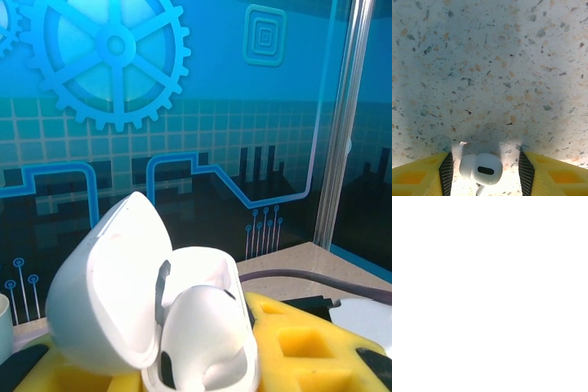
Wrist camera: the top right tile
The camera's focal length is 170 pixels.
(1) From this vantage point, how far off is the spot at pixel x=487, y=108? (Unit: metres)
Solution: around 0.08 metres
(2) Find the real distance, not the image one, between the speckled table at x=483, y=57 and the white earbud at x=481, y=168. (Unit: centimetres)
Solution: around 5 centimetres
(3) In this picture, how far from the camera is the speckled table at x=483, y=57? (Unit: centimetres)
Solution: around 7 centimetres
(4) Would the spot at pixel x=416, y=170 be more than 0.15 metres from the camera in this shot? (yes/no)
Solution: no
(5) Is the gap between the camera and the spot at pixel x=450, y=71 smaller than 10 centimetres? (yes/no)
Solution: yes
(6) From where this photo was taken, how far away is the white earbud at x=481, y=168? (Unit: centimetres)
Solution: around 8 centimetres
